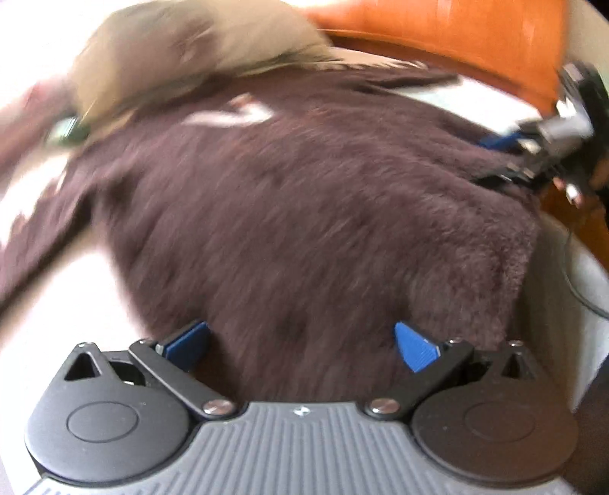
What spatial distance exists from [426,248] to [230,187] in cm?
15.6

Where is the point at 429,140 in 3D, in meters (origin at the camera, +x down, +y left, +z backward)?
(-0.128, -0.138, -0.270)

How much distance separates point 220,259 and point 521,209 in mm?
251

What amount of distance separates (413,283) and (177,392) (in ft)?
0.442

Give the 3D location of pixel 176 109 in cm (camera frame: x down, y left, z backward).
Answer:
(-23.7, 20.7, -37.8)

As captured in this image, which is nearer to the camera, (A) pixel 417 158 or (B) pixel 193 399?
(B) pixel 193 399

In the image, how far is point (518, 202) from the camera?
20.2cm

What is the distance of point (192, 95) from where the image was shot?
1.294 feet

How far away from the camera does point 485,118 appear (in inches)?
13.77

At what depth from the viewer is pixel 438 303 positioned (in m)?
0.146

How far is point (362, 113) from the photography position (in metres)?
0.312

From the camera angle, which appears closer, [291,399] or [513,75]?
[291,399]

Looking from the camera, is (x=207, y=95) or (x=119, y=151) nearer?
(x=119, y=151)

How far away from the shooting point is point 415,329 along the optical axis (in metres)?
0.117

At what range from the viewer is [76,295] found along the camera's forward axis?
167mm

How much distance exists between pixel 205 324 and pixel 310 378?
0.058 metres

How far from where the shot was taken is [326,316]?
0.477 feet

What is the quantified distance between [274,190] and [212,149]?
10.8cm

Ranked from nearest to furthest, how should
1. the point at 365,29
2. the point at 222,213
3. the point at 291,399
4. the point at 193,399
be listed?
the point at 193,399
the point at 291,399
the point at 222,213
the point at 365,29

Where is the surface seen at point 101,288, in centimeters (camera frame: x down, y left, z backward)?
(2.4, 15.1, -17.0)

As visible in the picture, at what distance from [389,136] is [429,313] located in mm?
205

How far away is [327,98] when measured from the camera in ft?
1.145

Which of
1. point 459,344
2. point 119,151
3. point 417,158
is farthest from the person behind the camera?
point 119,151
